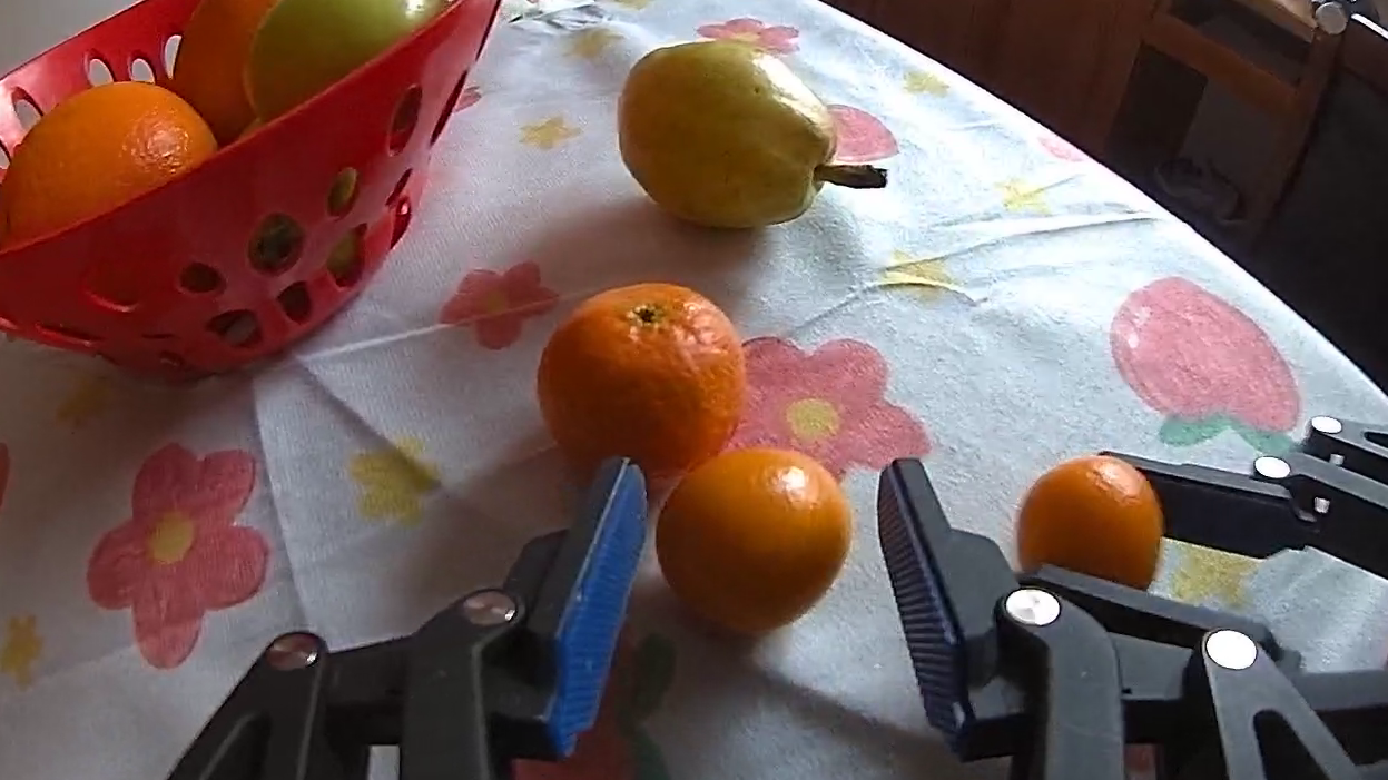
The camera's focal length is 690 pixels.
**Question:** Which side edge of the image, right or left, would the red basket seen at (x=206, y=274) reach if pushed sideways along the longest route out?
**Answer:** right

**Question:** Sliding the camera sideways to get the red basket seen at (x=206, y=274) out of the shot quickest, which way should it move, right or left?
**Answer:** right

